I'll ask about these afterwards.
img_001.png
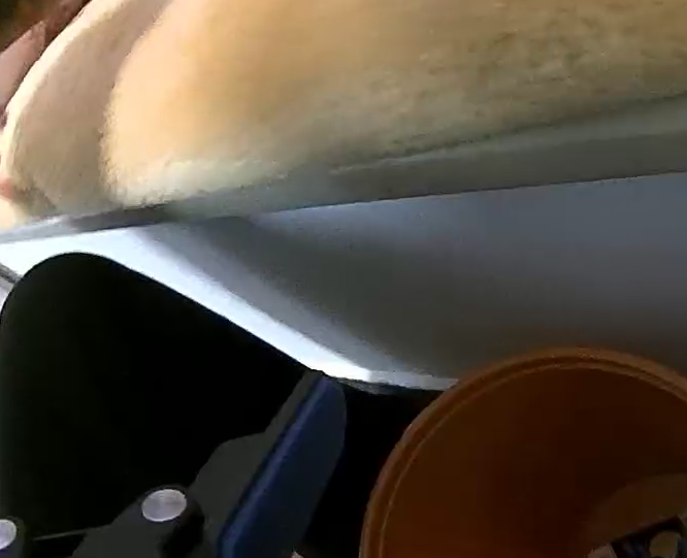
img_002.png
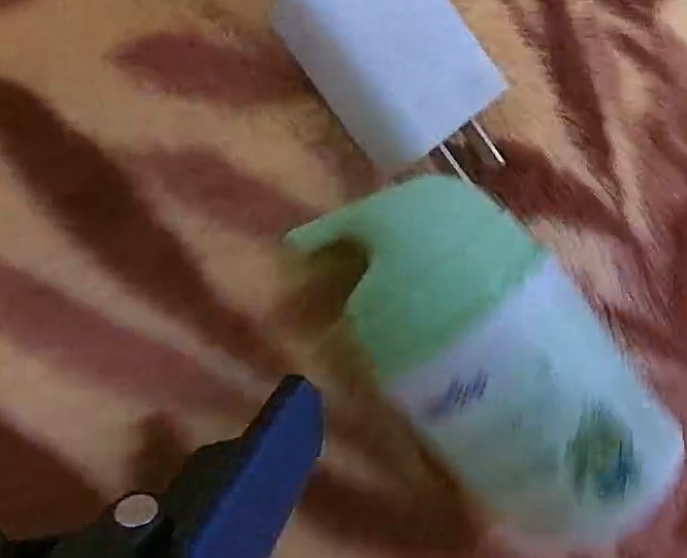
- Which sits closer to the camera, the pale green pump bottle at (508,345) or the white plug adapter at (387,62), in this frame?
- the pale green pump bottle
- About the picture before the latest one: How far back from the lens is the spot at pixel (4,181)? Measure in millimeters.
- 373 mm
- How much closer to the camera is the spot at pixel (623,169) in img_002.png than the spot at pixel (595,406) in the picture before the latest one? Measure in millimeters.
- 188 mm
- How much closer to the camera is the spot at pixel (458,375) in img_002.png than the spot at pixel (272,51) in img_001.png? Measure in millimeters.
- 59 mm
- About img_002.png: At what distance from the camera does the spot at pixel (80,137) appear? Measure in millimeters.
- 136 mm
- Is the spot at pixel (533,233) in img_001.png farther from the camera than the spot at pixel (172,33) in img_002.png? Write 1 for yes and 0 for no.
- 1
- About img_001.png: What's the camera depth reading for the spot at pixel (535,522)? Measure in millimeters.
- 431 mm
